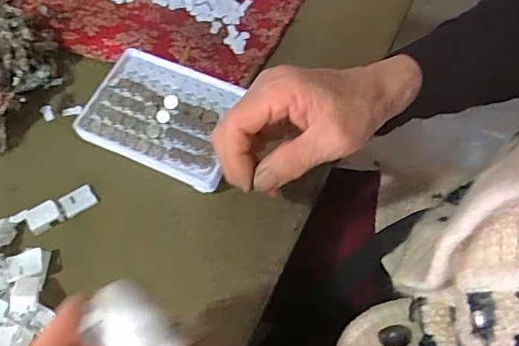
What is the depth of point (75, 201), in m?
0.417
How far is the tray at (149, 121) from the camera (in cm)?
43.8
